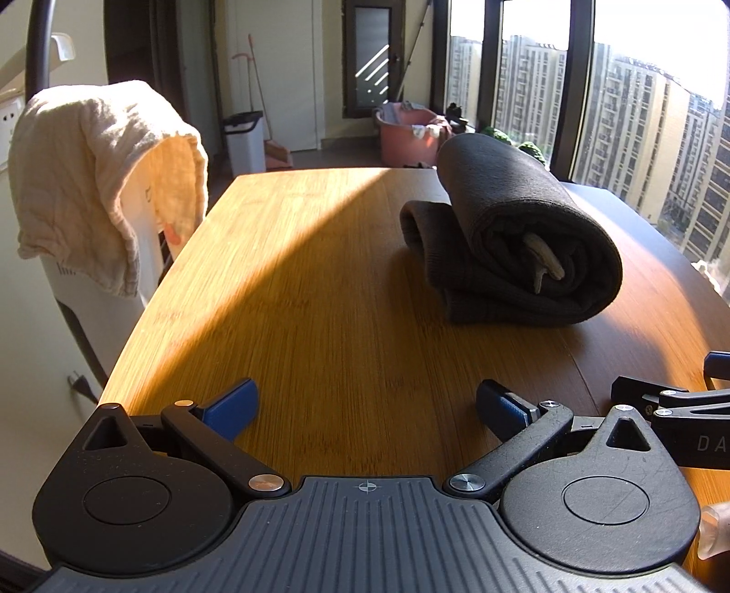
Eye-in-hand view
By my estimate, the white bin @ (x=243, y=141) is 1.65 m from the camera.
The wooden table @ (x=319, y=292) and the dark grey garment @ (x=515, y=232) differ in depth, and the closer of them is the dark grey garment.
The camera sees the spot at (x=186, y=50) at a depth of 1.44 m.
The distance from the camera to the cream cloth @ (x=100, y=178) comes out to 0.16 m.
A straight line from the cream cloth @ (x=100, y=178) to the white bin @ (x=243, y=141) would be 1.77 m long.
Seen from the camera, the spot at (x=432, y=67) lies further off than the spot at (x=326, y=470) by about 1.99 m.
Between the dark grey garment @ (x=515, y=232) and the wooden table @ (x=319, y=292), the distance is 0.12 m.
